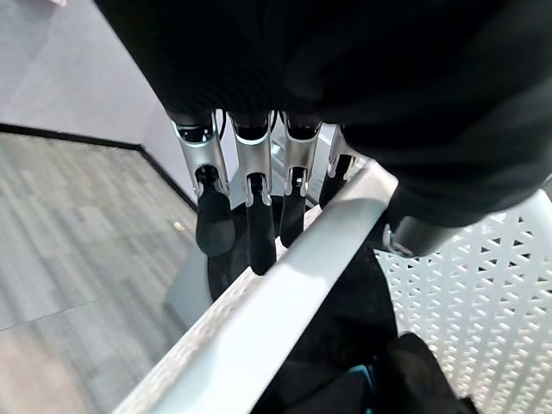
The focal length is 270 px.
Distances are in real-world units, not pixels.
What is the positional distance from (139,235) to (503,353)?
1187 millimetres

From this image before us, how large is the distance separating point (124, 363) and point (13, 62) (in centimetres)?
122.4

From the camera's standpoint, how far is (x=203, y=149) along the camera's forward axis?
10.5 centimetres

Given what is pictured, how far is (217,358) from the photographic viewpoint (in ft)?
0.243

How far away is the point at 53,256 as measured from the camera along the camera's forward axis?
2.833 feet

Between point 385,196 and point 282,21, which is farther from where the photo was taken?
point 385,196

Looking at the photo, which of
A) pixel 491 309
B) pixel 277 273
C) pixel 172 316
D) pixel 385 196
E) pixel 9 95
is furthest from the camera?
pixel 9 95

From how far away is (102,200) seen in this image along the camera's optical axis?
1.158 meters

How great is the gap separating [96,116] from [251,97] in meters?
1.753

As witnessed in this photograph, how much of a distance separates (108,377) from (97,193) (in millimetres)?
784

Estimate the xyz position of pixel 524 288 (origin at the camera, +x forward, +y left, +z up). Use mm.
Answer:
(173, -156, -42)

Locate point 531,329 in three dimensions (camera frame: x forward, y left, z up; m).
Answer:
(0.186, -0.173, -0.074)

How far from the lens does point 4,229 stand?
2.764 ft

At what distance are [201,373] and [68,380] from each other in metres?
0.837

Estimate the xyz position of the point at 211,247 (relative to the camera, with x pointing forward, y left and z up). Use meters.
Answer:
(0.113, 0.029, -0.010)

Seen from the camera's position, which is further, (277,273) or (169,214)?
(169,214)

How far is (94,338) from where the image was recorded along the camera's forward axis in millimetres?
755

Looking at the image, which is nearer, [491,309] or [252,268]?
[252,268]

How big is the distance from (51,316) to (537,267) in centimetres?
99.7

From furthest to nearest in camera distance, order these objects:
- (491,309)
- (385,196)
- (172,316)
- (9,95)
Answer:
(9,95), (172,316), (491,309), (385,196)

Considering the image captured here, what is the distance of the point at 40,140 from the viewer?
1.227m

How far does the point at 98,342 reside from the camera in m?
0.751

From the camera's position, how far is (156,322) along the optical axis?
887mm
